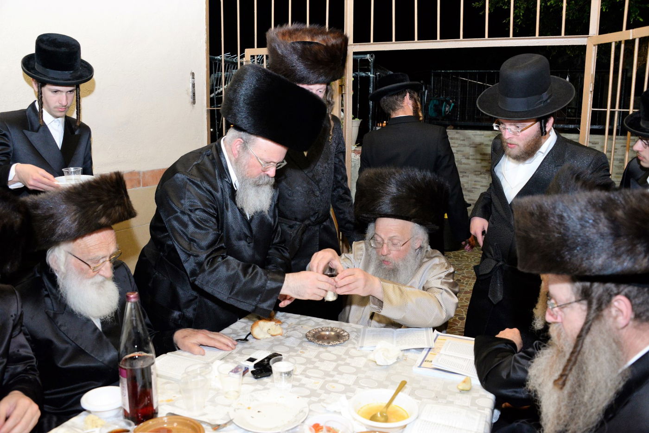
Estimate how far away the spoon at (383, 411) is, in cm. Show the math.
Opposite edges: (406, 381), (371, 420)
Real span parallel to the image plane ≈ 12.4 cm
Span in pixels = √((406 - 371)² + (420 - 381)²) = 52 px
Focal length ≈ 500 px
Distance from the camera = focal length · real span / span in pixels = 500 · 12.4 / 52 = 119.2 cm
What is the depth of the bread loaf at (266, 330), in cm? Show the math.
Opposite edges: (250, 331), (280, 325)
Real span parallel to the image plane ≈ 10.4 cm
Span in pixels = √((280 - 250)² + (331 - 325)²) = 31 px
Distance from the camera = focal length · real span / span in pixels = 500 · 10.4 / 31 = 167.7 cm
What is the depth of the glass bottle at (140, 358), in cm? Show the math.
Opposite edges: (131, 292), (140, 423)
Real span parallel to the image plane ≈ 30.8 cm
Span in pixels = √((140 - 131)² + (423 - 292)²) = 131 px
Distance from the camera = focal length · real span / span in pixels = 500 · 30.8 / 131 = 117.6 cm
